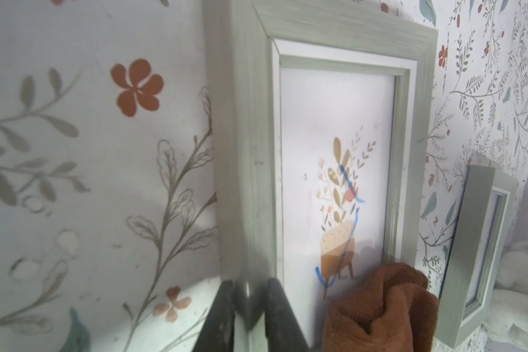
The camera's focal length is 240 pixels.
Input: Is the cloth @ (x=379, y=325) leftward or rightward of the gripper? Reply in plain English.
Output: From the hand's current position, the cloth @ (x=379, y=325) is to the right.
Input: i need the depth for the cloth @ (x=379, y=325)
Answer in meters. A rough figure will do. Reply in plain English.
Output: From the lens, the cloth @ (x=379, y=325) is about 0.13 m away.
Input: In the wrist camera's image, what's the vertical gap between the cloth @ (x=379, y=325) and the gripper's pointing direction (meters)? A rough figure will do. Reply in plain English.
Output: The up/down move of the end effector in its own frame that lines it up with the cloth @ (x=379, y=325) is 0.05 m down.
